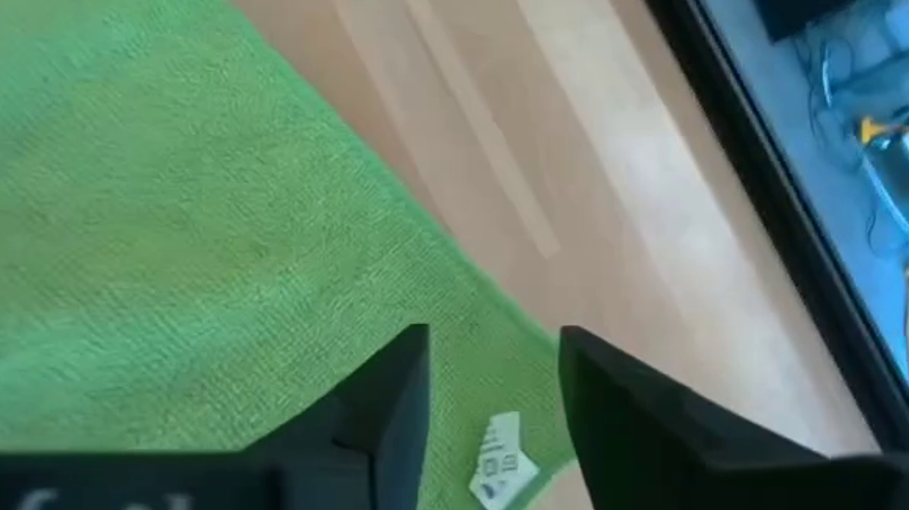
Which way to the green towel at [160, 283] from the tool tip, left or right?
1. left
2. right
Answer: 1
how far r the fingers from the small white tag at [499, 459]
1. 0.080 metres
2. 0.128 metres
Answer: 1
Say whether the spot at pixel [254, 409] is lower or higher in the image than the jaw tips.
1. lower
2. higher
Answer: 1
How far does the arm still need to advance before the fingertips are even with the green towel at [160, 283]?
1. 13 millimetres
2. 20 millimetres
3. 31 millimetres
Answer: 3
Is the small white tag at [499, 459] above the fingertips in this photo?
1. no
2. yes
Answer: 1
